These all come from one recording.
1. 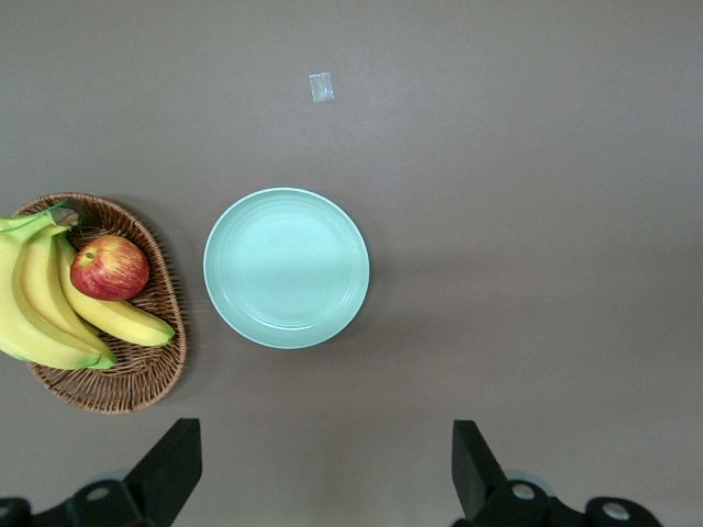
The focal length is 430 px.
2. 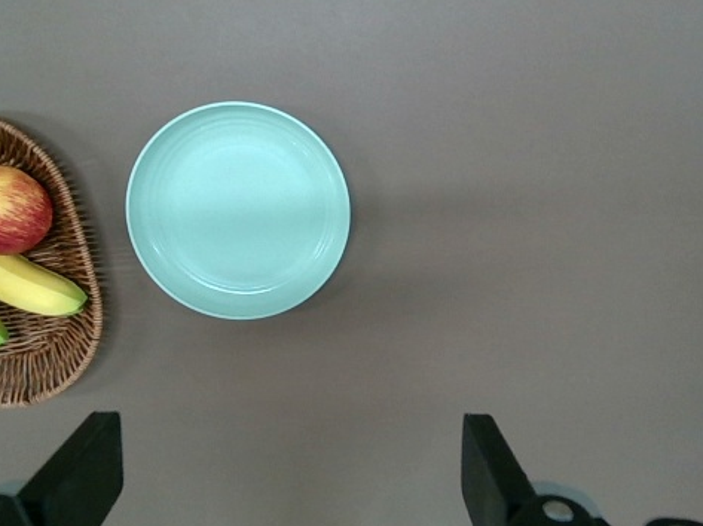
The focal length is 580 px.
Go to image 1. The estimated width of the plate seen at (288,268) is 198 mm.
